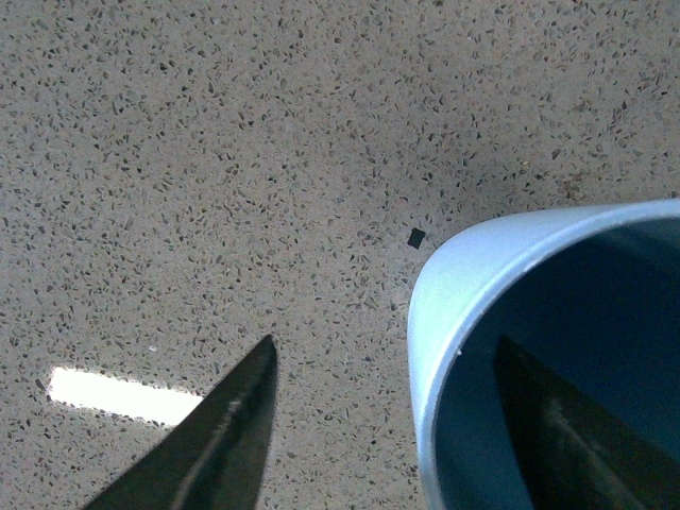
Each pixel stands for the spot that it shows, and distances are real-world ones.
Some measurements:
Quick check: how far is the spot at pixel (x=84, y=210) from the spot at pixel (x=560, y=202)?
193 mm

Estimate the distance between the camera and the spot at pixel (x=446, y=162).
166 mm

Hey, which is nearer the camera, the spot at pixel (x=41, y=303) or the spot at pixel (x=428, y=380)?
the spot at pixel (x=428, y=380)

